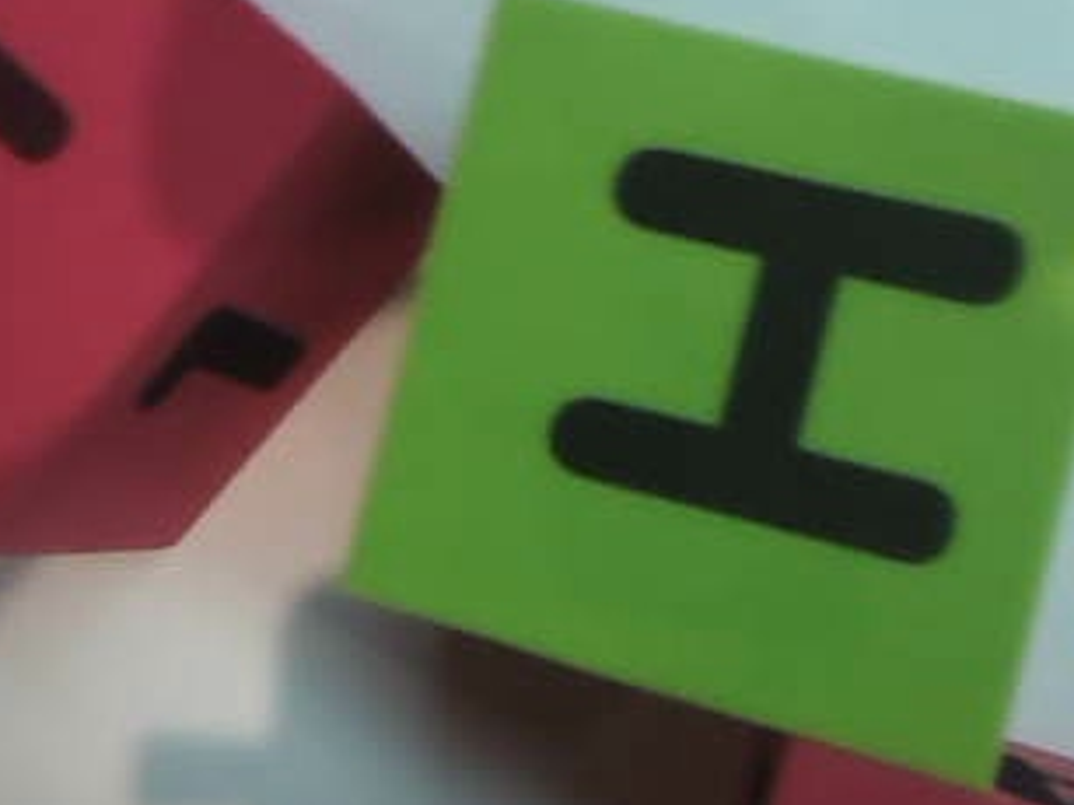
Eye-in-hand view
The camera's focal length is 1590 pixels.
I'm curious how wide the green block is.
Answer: Approx. 2.0 in
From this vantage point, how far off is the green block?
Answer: Approx. 4.7 in
